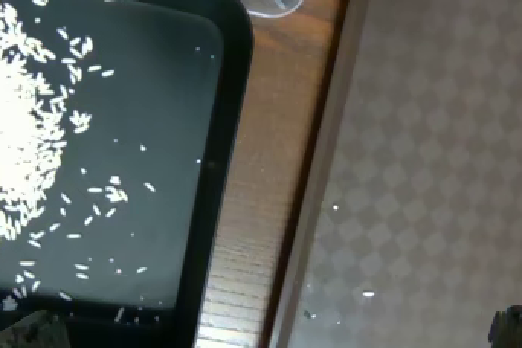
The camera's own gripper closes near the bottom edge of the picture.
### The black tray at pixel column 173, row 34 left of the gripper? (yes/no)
Yes.

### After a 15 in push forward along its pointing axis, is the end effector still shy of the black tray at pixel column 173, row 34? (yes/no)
No.

